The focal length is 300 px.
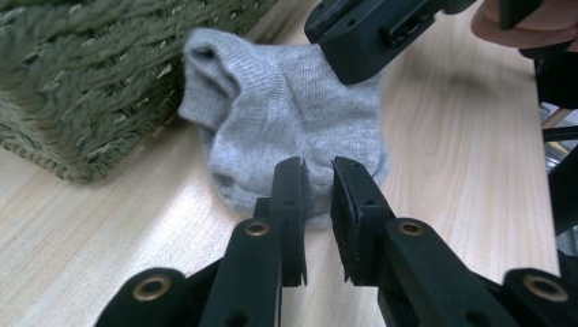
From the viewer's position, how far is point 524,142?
7.33 inches

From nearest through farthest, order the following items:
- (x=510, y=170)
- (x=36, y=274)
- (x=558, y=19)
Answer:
(x=36, y=274) < (x=558, y=19) < (x=510, y=170)

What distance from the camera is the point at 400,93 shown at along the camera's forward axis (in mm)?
184

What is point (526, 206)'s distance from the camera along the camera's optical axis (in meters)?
0.158

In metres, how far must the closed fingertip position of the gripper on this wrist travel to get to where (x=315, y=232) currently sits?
0.020

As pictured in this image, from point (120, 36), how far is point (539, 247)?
0.665ft

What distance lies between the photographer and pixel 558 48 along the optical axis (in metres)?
0.152

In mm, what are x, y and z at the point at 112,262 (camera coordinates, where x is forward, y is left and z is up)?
(103, 62, -35)

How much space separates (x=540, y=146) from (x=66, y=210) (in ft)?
0.847

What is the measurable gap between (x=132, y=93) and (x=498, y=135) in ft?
0.670

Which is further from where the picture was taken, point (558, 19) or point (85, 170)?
point (558, 19)

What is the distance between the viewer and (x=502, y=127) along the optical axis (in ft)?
0.620

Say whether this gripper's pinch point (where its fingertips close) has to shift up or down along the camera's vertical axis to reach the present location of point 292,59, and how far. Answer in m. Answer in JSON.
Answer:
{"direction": "up", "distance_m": 0.045}

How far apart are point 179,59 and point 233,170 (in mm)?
59

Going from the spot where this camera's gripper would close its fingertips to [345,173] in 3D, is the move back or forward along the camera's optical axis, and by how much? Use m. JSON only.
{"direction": "back", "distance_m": 0.027}

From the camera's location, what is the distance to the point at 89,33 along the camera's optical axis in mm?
82

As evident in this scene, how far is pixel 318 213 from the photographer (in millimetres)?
106

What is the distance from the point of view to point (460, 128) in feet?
0.589

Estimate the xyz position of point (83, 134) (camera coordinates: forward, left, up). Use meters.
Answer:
(0.096, 0.067, 0.009)

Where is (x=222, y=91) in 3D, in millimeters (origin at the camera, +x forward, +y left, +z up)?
(94, 21, 23)

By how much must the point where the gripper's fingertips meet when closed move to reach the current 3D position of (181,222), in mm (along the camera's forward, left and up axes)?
(2, 52, -17)

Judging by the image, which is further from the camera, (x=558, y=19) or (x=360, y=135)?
(x=558, y=19)

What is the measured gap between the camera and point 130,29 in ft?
0.312

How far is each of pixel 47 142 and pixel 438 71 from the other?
22.2cm

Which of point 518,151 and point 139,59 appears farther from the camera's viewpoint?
point 518,151

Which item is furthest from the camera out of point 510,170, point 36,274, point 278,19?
point 278,19

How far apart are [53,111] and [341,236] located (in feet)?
0.290
